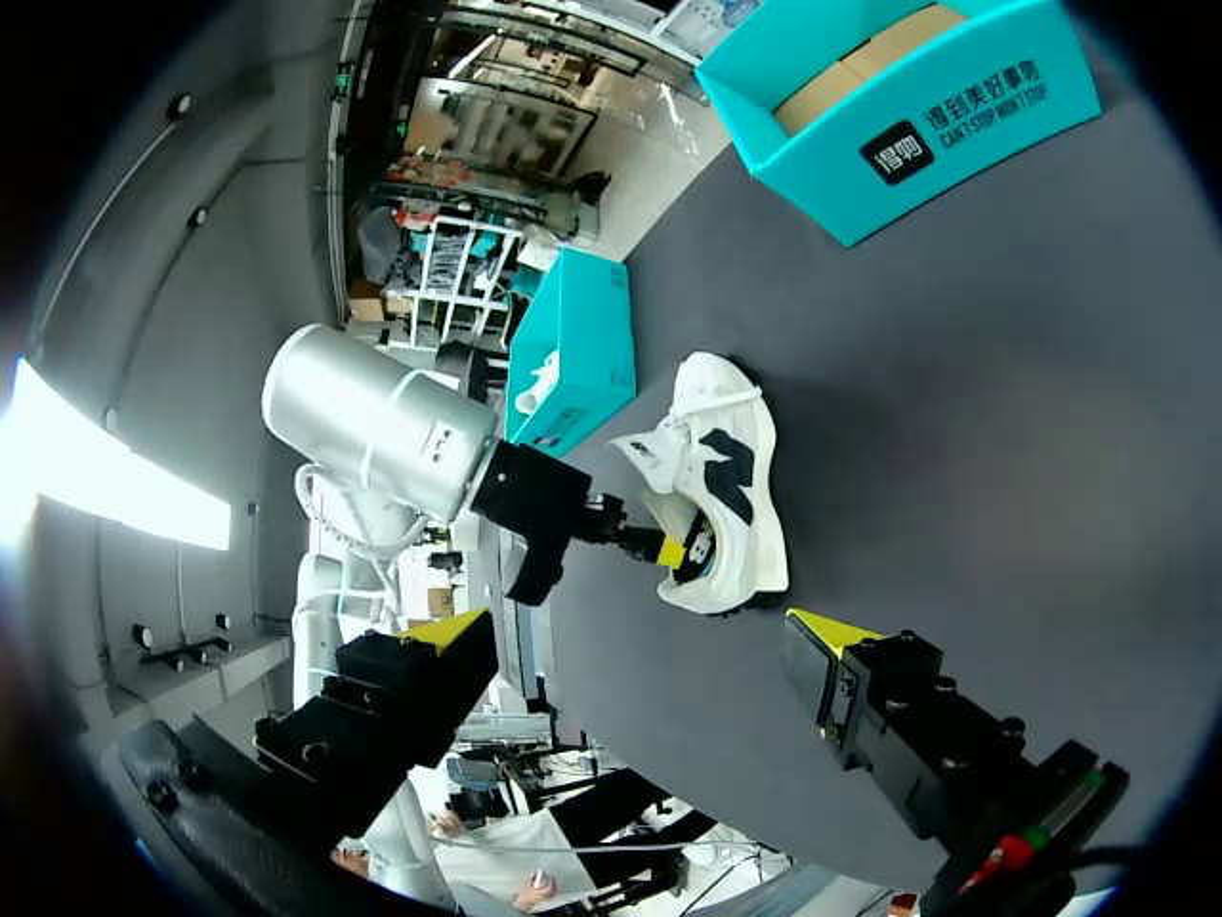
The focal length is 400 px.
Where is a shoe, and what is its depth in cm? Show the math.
Location: (707, 459)
Opposite edges: (645, 502), (770, 464)
Span in the image = √((770 − 645)² + (502 − 464)²) = 131 px
Physical span ≈ 13.2 cm
Distance = focal length × physical span ÷ span in the image = 400 × 13.2 ÷ 131 = 40.3 cm
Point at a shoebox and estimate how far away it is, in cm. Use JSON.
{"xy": [579, 316], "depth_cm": 63.5}
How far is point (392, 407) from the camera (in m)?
0.233
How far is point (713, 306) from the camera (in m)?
0.499
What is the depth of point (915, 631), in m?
0.247
